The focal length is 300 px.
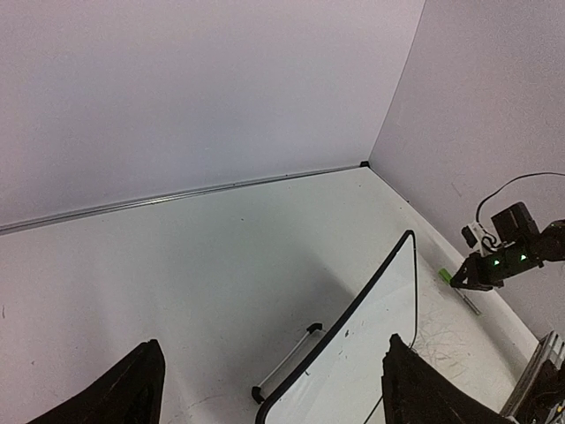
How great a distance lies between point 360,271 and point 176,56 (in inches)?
20.91

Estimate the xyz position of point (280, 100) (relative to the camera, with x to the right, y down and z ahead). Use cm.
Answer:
(1.2, -23.7, 64.2)

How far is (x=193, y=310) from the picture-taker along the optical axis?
0.433 meters

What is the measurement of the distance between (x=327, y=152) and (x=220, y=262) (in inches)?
18.22

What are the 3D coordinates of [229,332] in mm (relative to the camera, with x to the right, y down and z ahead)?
(-67, 187, 417)

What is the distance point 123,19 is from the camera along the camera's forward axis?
38.3 cm

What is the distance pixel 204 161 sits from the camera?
25.54 inches

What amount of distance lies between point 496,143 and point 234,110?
611mm

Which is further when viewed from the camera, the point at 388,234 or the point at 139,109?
the point at 388,234

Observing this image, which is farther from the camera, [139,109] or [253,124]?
[253,124]

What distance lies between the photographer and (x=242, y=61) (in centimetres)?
54.1

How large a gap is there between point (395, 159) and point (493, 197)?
12.76 inches

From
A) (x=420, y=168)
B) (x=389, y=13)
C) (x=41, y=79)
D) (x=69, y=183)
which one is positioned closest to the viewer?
(x=41, y=79)

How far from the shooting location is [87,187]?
0.538 m

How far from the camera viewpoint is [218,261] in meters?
0.517

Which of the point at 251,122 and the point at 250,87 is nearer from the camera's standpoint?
the point at 250,87

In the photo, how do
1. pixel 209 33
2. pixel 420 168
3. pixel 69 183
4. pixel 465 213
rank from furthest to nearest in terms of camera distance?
pixel 420 168, pixel 465 213, pixel 69 183, pixel 209 33

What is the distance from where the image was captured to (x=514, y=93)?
49.7 cm

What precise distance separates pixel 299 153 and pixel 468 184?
449 millimetres

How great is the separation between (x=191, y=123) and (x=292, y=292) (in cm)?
38.0

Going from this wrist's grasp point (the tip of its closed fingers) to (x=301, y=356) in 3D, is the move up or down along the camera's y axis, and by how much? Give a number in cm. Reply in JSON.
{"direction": "down", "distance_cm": 17.0}

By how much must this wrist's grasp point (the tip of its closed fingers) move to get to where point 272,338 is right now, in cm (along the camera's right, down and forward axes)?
(-0.4, 14.6, 32.8)

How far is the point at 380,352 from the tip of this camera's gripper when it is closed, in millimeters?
286

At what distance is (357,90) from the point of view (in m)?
0.729

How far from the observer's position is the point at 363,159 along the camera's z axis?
3.035 ft

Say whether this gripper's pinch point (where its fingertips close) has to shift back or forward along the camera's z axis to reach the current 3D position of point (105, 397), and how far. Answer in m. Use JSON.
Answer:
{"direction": "back", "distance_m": 0.038}

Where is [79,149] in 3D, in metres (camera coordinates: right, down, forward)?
(-0.372, -0.108, 0.483)
